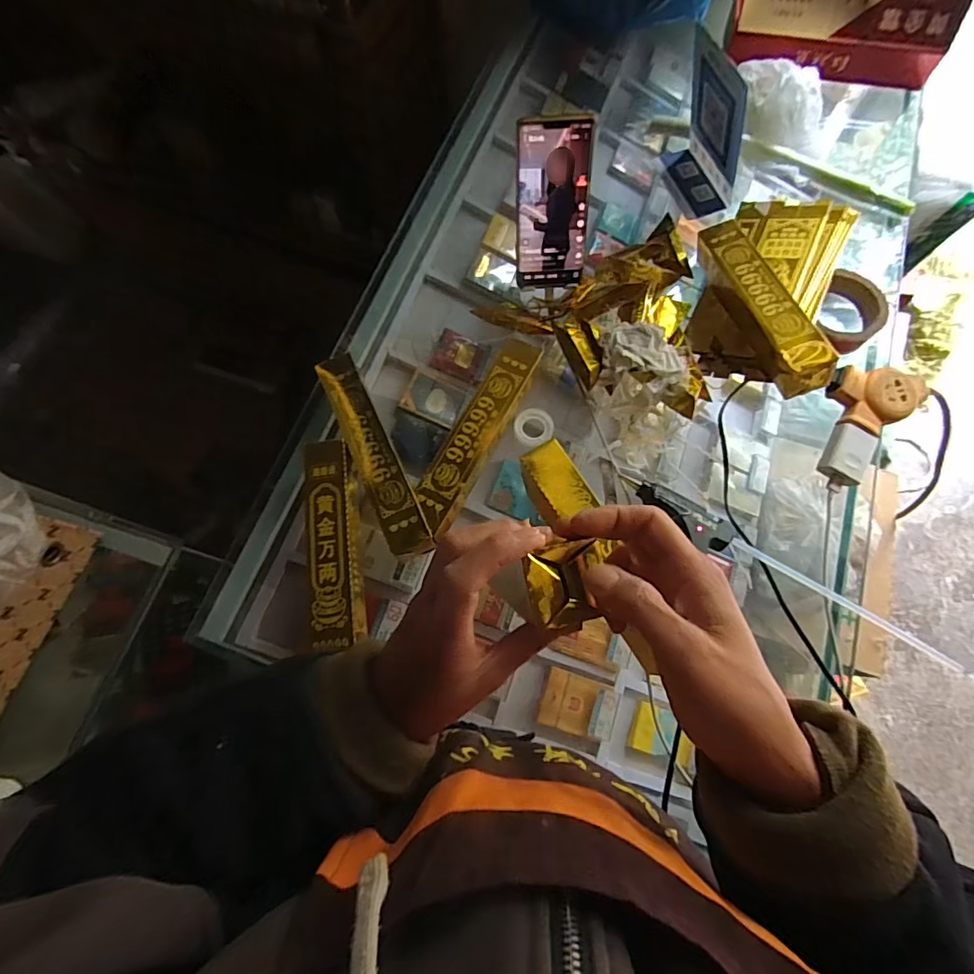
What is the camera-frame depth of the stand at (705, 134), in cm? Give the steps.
Opposite edges: (719, 46), (692, 217)
Real span across the view ≈ 20.6 cm
Span in the image = √((719 - 692)² + (217 - 46)²) = 173 px
Focal length ≈ 490 px
Depth = focal length × real span / span in the image = 490 × 20.6 / 173 = 58.3 cm
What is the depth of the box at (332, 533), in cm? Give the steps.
Opposite edges: (330, 439), (339, 649)
Real span across the view ≈ 21.0 cm
Span in the image = √((339 - 330)² + (649 - 439)²) = 210 px
Depth = focal length × real span / span in the image = 490 × 21.0 / 210 = 49.0 cm
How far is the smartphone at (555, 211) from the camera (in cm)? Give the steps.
Opposite edges: (556, 116), (554, 288)
Real span across the view ≈ 17.5 cm
Span in the image = √((556 - 554)² + (288 - 116)²) = 172 px
Depth = focal length × real span / span in the image = 490 × 17.5 / 172 = 49.9 cm
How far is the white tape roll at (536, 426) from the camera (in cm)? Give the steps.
Opposite edges: (530, 407), (530, 449)
Real span across the view ≈ 4.5 cm
Span in the image = 449 - 407 = 42 px
Depth = focal length × real span / span in the image = 490 × 4.5 / 42 = 52.5 cm
